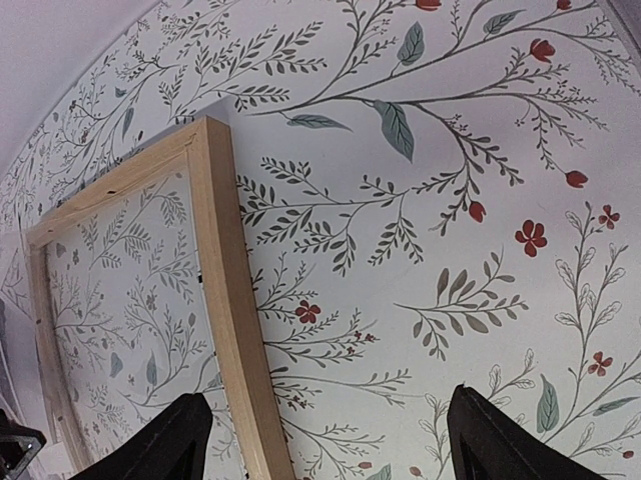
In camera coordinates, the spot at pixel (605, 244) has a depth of 13 centimeters.
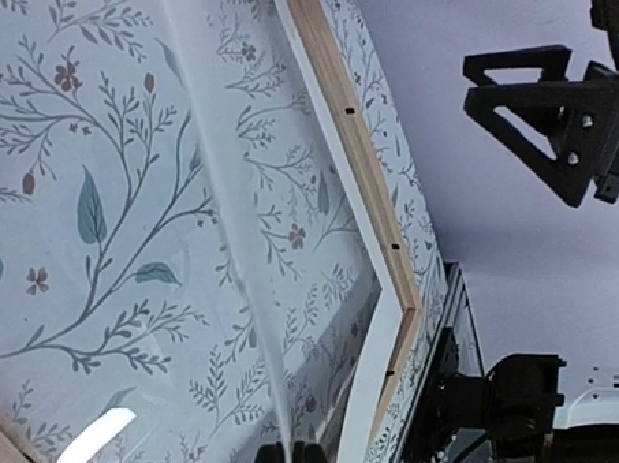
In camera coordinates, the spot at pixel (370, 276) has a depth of 40 centimeters.
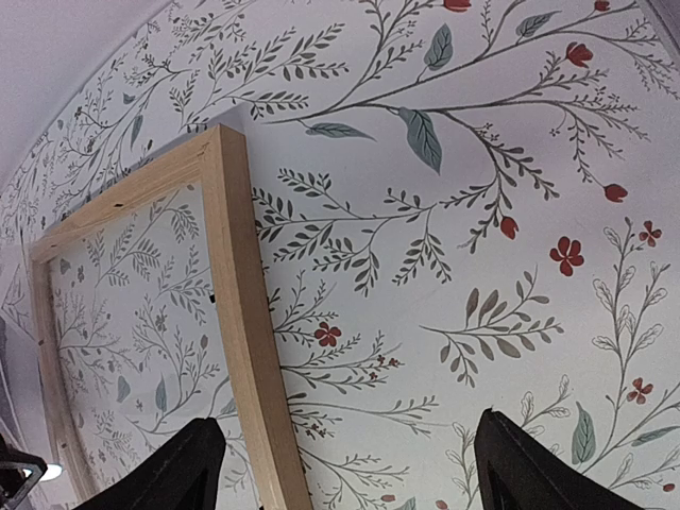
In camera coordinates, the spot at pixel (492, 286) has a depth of 16 centimeters.
